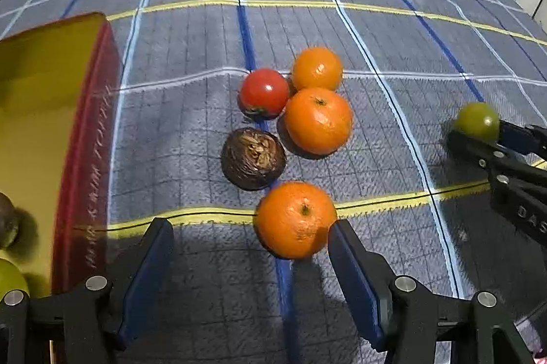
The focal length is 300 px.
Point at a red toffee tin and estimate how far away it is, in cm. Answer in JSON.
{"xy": [92, 156], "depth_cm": 14.4}
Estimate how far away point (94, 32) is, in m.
0.201
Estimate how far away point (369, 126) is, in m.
0.192
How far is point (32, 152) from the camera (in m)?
0.175
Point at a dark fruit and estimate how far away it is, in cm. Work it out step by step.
Location: (253, 159)
Opposite edges: (221, 152), (285, 168)
Apparent size = √((285 − 221)² + (168 − 152)²) = 66 px
Actual size ≈ 3.5 cm
Distance from the camera = focal length × actual size ÷ apparent size = 300 × 3.5 ÷ 66 = 15.9 cm
